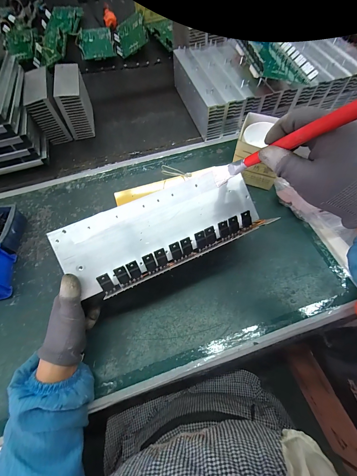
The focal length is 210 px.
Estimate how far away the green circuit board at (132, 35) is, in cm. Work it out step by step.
Edges: (132, 14), (132, 54)
True size ≈ 16.2 cm
Apparent size = 54 - 14 = 40 px
Depth = focal length · true size / apparent size = 210 · 16.2 / 40 = 85.0 cm
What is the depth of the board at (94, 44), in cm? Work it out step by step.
Edges: (77, 44), (112, 44)
True size ≈ 13.8 cm
Apparent size = 112 - 77 = 35 px
Depth = focal length · true size / apparent size = 210 · 13.8 / 35 = 82.8 cm
